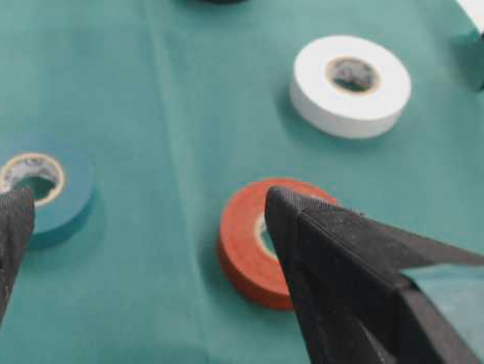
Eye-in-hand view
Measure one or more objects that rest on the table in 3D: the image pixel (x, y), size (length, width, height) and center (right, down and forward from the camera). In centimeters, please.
1. white tape roll: [351, 87]; [7.8, 7.6, 1.8]; [7.1, -6.4, 46.1] cm

